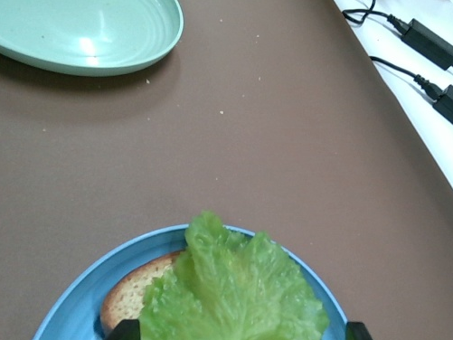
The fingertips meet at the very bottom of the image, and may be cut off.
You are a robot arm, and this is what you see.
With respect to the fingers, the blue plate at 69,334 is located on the left.
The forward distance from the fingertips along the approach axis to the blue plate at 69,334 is 2 centimeters.
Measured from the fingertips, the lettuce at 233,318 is 3 centimeters away.
